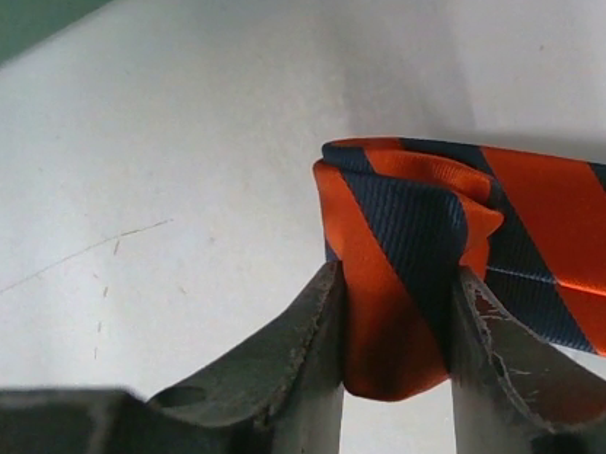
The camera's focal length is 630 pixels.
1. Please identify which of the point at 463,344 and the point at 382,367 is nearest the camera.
the point at 463,344
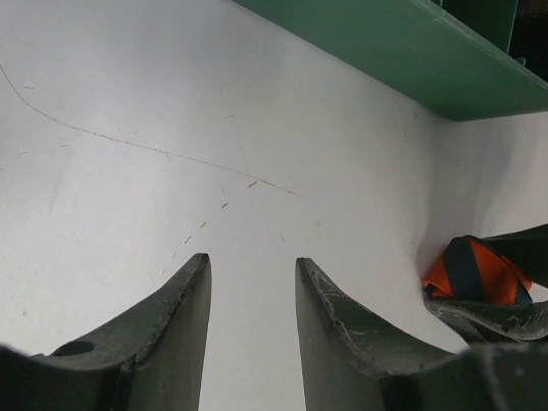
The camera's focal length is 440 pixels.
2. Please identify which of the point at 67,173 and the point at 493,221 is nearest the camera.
the point at 67,173
